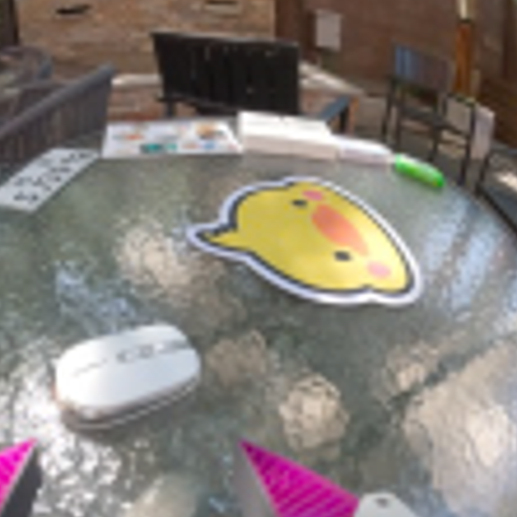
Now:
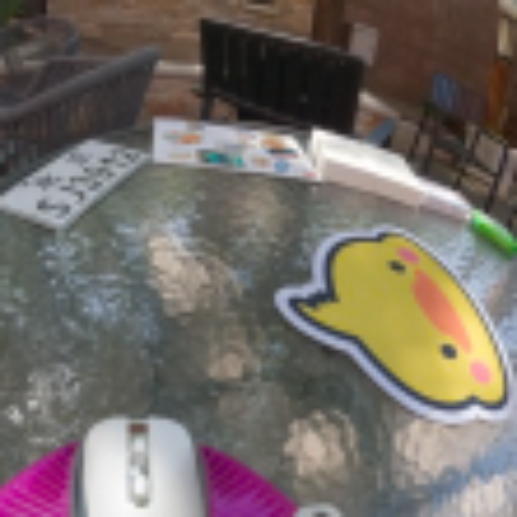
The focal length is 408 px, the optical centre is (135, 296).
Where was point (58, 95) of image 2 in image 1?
[29, 117]
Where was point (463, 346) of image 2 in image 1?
[359, 252]
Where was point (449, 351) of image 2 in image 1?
[343, 256]
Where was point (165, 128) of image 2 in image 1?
[115, 130]
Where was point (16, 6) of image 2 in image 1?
out of view
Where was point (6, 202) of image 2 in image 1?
out of view
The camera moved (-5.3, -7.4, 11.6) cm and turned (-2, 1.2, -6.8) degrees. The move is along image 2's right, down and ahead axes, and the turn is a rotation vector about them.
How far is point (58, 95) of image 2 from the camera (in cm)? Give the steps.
Same point in image 1: (29, 117)
Lens distortion: too large to triangulate
Depth by eye ~ 60.7 cm
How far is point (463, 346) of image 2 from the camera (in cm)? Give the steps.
Same point in image 1: (359, 252)
Lens distortion: too large to triangulate
Depth by eye ~ 26.1 cm
